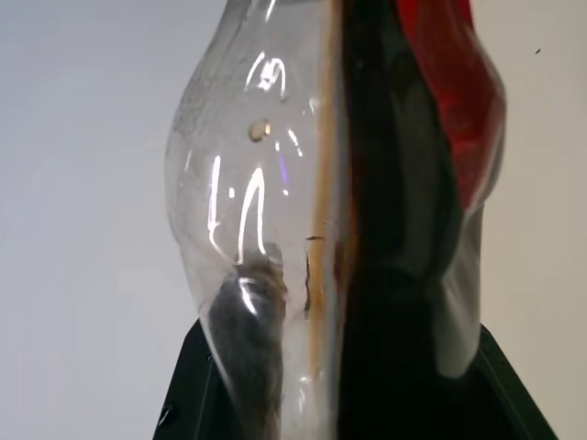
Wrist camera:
The camera sees the spot at pixel (503, 409) at a depth of 6.5 centimetres.
The image puts the spot at pixel (184, 371) at a depth of 6.9 centimetres.
The estimated depth of the spot at pixel (506, 366) from the camera is 7.6 centimetres.
Along the camera's viewing axis, the spot at pixel (524, 390) is 6.9 centimetres out.
